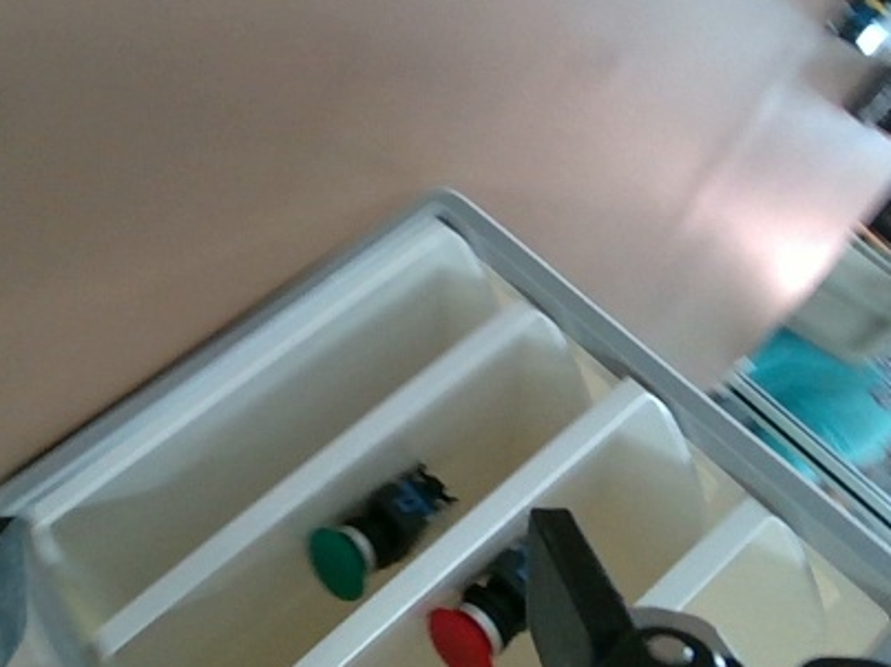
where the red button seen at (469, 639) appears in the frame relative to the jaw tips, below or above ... below
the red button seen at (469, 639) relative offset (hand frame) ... right: 7 centimeters / down: 15 centimeters / forward: 21 centimeters
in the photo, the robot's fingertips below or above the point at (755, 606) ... above
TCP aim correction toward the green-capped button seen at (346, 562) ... right: 2 centimeters / down: 14 centimeters
